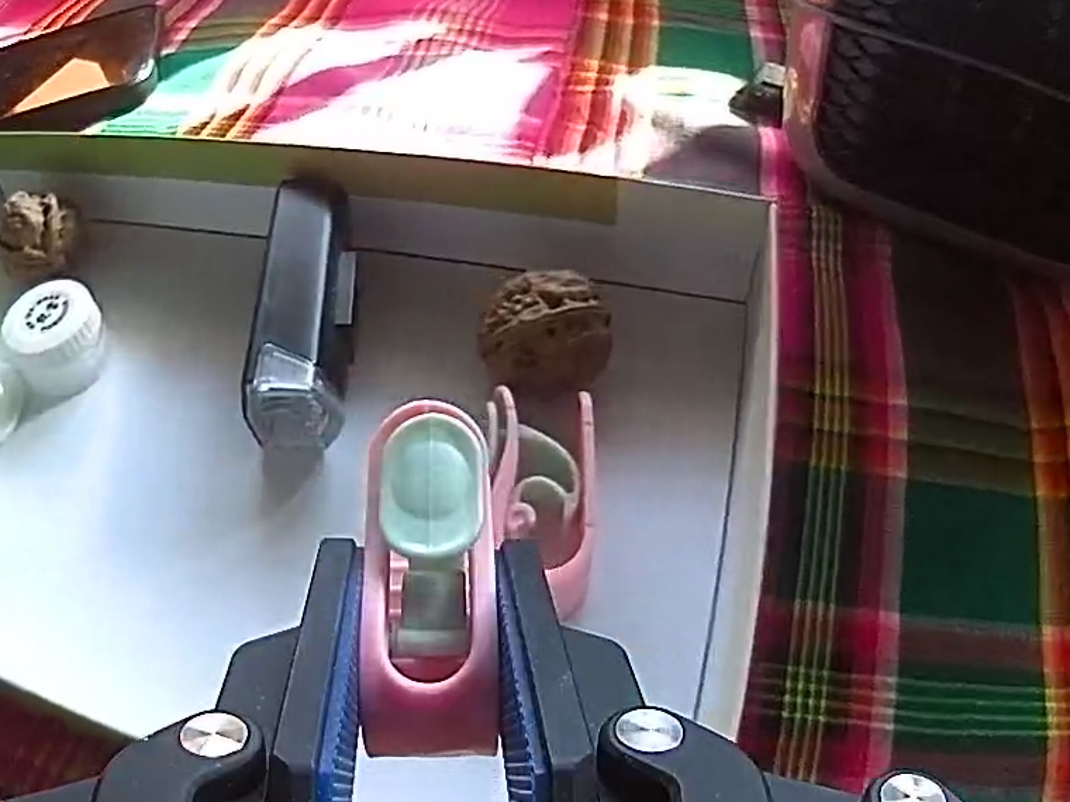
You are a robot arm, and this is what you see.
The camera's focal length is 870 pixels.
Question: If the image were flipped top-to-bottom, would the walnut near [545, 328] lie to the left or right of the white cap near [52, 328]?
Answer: right

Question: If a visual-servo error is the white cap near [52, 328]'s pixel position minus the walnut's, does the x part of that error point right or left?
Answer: left

